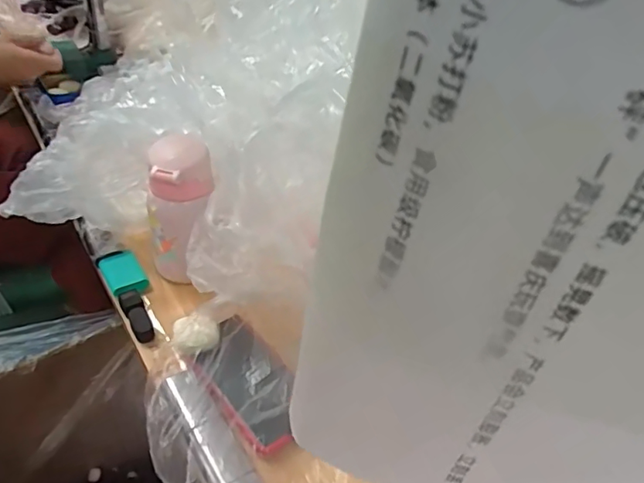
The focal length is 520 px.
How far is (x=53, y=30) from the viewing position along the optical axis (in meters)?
1.218

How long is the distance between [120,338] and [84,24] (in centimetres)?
71.4

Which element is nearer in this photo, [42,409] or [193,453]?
[193,453]

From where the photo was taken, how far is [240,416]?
478mm

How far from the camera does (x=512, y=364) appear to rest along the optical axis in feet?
0.253

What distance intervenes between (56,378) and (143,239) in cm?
22.4

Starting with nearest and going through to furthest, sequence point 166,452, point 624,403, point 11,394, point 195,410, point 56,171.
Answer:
point 624,403, point 166,452, point 195,410, point 56,171, point 11,394

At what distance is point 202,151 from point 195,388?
241mm

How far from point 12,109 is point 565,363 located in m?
1.557

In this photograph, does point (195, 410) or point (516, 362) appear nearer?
point (516, 362)

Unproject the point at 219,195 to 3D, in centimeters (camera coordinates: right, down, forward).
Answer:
(-9.6, -4.4, 49.3)

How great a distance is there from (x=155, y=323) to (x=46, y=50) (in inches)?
21.33

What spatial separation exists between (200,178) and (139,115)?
0.133 metres

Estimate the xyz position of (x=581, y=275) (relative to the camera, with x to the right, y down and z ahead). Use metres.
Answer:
(0.033, 0.004, 0.065)

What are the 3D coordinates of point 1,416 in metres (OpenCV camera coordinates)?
(-0.430, 0.235, 0.707)

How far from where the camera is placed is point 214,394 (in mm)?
493

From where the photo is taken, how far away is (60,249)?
1.016m

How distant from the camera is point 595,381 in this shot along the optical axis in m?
0.074

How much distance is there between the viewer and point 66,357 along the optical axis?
702mm

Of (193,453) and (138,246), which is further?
(138,246)

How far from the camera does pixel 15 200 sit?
54.8 cm

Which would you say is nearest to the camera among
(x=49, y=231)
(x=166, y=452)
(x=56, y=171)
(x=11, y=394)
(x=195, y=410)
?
(x=166, y=452)

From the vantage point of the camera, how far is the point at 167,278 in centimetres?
62.1
